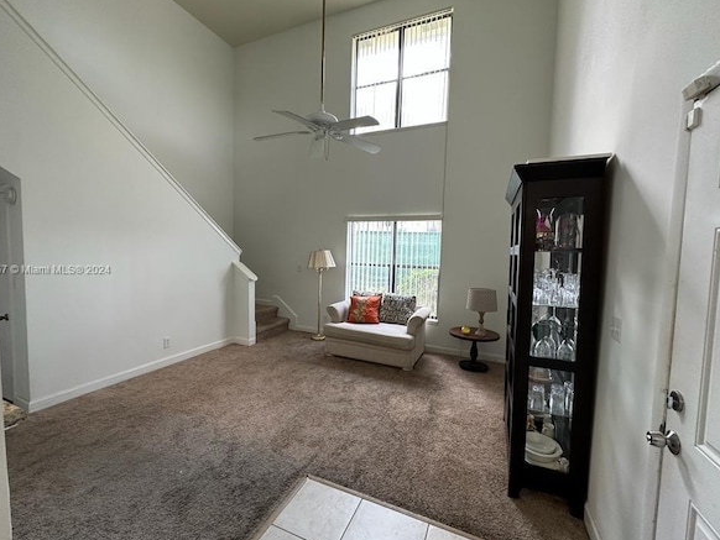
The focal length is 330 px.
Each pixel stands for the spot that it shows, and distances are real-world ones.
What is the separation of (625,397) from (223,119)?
23.2ft

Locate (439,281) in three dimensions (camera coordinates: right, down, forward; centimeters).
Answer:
(116, 17, 487)

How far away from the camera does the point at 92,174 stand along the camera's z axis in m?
3.10

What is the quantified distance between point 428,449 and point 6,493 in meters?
2.35

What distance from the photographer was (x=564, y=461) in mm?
2041

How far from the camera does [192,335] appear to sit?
4.29 metres

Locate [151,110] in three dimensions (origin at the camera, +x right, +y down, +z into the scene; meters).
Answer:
(-3.35, -2.55, 5.06)

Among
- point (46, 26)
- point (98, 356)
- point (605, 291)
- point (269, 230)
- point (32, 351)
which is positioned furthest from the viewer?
point (269, 230)

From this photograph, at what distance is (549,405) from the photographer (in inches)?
85.0

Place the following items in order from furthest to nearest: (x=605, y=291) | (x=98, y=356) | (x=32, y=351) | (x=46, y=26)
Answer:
1. (x=46, y=26)
2. (x=98, y=356)
3. (x=32, y=351)
4. (x=605, y=291)

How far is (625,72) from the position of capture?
1.74 m

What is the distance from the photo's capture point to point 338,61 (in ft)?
17.7

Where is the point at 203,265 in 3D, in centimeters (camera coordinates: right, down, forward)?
(-218, -7, 440)

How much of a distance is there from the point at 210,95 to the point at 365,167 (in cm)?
341

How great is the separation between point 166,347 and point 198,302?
0.70 metres

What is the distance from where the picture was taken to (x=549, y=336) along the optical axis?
209cm

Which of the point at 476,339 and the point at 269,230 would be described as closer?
the point at 476,339

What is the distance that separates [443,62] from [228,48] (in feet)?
13.9

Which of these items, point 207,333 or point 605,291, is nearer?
point 605,291

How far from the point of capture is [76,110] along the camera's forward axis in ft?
9.63

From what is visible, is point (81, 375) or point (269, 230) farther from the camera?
point (269, 230)

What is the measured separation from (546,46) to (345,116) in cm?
286

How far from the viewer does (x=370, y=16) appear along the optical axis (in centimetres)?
514
